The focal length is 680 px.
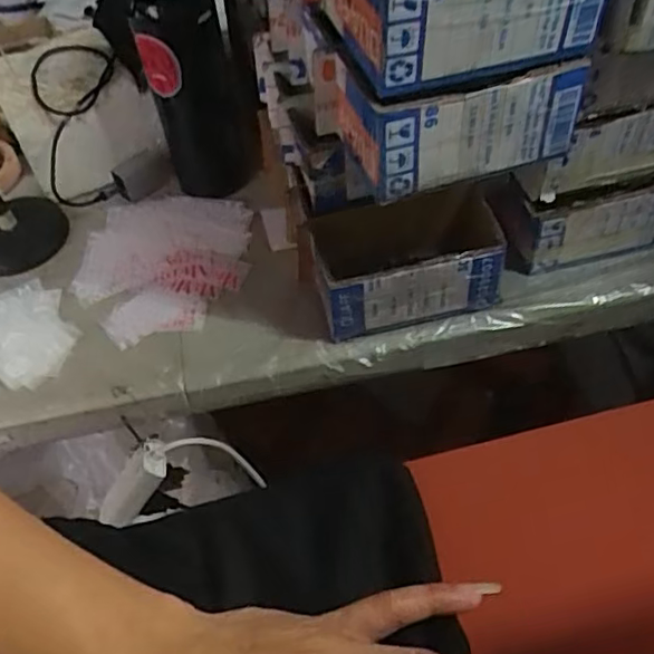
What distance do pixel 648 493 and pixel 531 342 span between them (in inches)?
10.67

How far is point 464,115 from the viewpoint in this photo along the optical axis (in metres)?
0.44

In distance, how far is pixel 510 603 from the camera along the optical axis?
1.051 feet

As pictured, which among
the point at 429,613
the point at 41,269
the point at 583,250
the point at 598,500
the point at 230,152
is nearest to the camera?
the point at 429,613

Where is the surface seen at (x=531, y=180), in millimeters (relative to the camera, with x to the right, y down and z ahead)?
(171, -122, 563)

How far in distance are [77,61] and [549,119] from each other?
0.54 metres

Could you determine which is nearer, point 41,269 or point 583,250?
point 583,250

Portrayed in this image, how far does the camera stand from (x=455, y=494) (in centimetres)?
36.0

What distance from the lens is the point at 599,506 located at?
0.35m

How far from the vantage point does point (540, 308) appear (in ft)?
2.02

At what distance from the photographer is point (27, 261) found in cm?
72.1

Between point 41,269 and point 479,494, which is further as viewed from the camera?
point 41,269

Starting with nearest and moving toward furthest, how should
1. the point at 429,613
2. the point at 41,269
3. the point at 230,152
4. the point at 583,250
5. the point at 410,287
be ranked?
the point at 429,613 < the point at 410,287 < the point at 583,250 < the point at 41,269 < the point at 230,152

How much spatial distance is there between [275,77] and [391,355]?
27.6cm

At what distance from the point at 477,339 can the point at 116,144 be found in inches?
17.27

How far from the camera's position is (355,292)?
1.801 feet

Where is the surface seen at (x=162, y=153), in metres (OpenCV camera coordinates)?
(-0.180, -0.190, 0.739)

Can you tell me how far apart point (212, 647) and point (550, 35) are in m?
0.39

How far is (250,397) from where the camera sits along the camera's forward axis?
2.009ft

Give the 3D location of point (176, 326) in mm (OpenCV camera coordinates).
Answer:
(-141, -1, 635)

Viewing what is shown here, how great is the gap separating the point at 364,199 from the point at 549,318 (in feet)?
0.66

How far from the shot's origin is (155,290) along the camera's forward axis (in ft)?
2.20

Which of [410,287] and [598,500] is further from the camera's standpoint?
[410,287]
